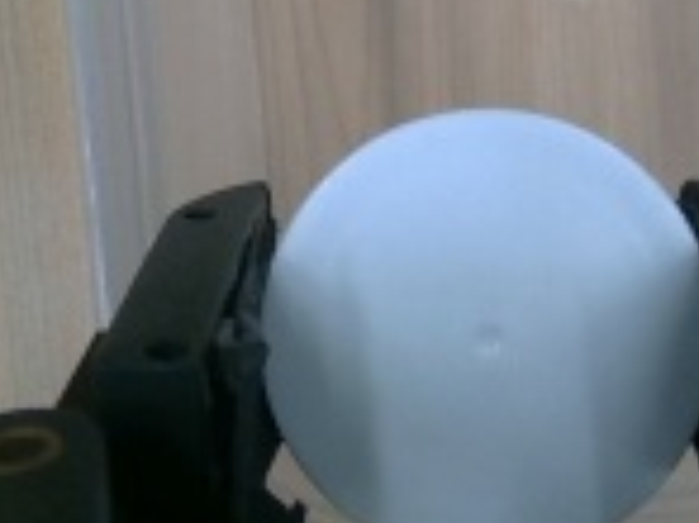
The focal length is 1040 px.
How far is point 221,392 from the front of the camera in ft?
0.25

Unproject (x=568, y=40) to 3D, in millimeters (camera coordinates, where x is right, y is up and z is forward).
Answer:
(45, 46, 210)

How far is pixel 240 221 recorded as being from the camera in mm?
98

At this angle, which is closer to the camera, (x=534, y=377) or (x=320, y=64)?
(x=534, y=377)

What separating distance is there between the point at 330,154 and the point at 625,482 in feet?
0.44

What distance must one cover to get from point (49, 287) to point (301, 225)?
0.475 ft

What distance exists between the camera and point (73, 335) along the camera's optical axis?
22.5 centimetres

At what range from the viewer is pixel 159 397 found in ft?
0.24

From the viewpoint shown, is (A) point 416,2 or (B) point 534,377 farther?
(A) point 416,2

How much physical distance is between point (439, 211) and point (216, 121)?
0.437ft

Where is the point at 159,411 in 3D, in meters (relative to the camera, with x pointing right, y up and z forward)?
(-0.013, -0.010, 0.073)

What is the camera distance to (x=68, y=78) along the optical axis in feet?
0.71

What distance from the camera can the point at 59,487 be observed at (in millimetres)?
66

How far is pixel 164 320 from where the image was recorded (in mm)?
79

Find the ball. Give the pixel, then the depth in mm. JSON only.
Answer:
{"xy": [487, 330], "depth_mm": 90}

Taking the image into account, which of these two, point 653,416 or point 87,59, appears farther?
point 87,59

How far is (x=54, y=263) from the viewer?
223 millimetres
